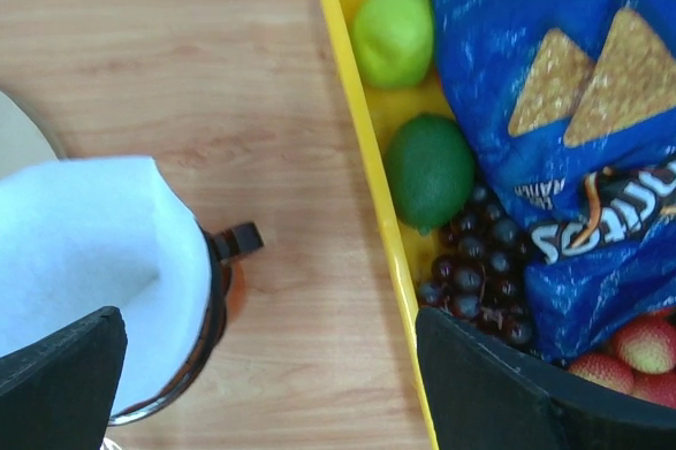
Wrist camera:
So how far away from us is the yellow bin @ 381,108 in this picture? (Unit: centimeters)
about 39.6 cm

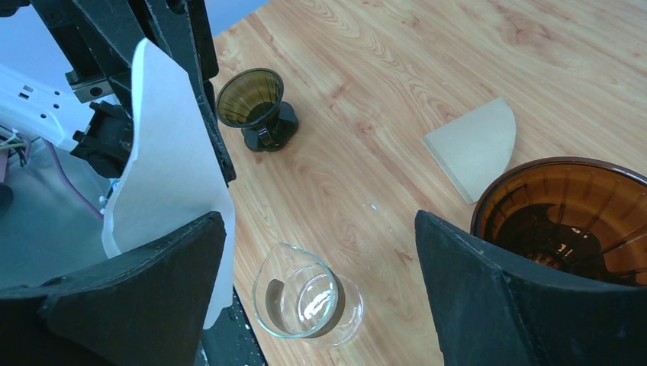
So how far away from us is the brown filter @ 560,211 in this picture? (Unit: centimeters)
about 21.0 cm

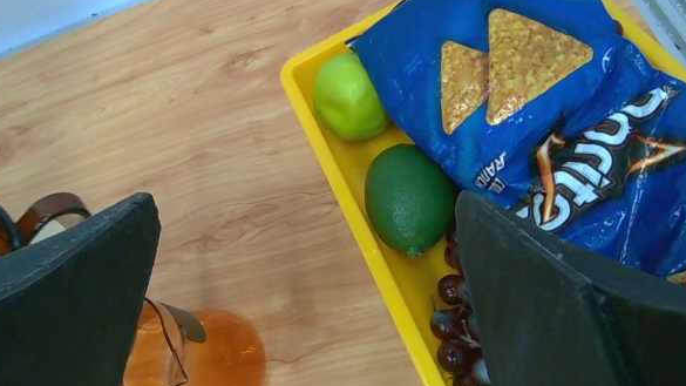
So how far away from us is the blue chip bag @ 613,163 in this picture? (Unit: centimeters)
about 27.8 cm

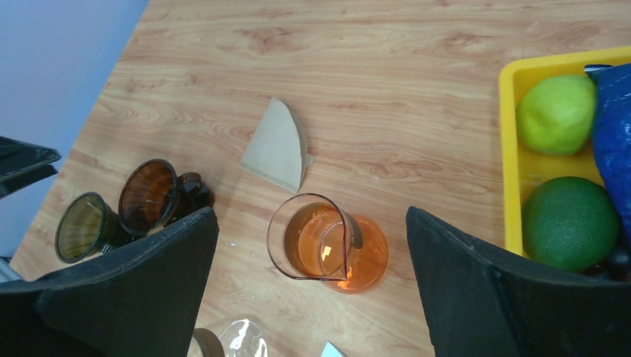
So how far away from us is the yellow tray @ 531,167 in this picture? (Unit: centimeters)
about 32.0 cm

